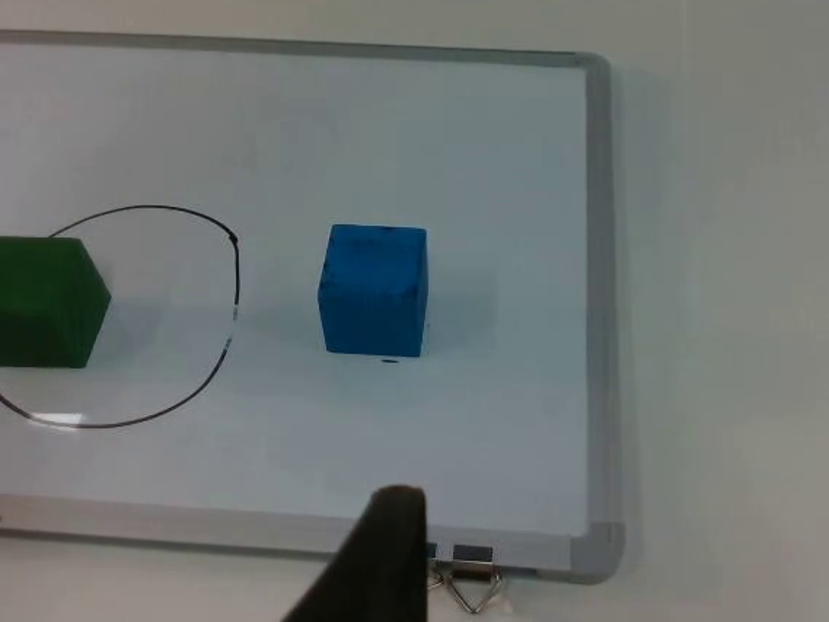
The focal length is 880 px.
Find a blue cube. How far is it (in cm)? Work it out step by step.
Position in the image: (373, 290)
Edge pixels: (369, 354), (376, 226)
Size in pixels = √((376 - 369)² + (354 - 226)²) = 128 px
Actual size ≈ 6.7 cm
Distance = focal length · actual size / size in pixels = 880 · 6.7 / 128 = 46.1 cm
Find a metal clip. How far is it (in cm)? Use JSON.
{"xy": [471, 574], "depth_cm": 39.4}
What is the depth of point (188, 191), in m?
0.55
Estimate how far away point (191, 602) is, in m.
0.39
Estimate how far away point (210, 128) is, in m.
0.59
